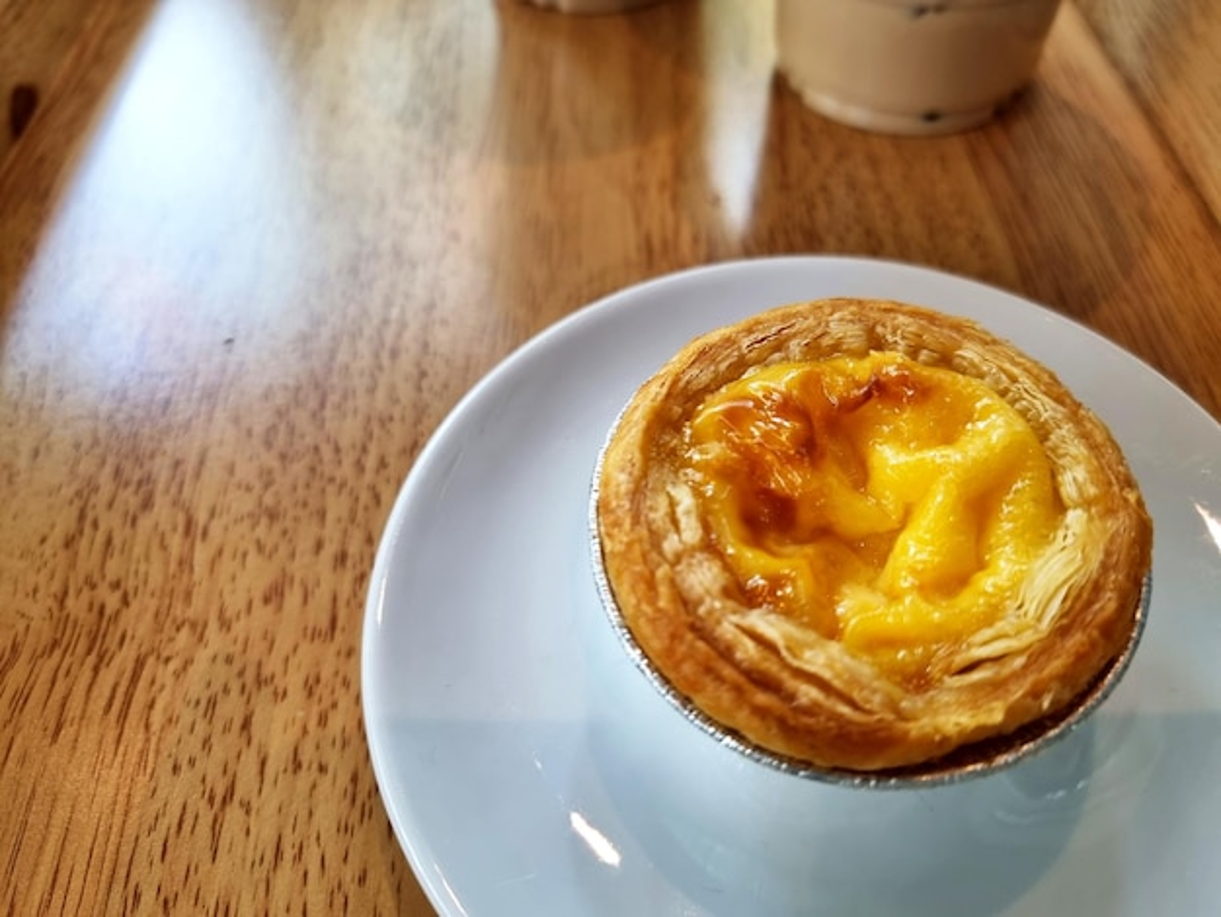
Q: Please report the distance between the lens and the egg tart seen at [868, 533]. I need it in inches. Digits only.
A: 9
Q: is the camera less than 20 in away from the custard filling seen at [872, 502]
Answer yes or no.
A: Yes.
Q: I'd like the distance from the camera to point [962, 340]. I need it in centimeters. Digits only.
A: 24
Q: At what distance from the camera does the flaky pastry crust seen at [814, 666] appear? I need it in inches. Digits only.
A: 8
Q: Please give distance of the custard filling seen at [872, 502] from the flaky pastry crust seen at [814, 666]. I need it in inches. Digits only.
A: 1
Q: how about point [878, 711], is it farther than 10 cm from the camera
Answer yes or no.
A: Yes.
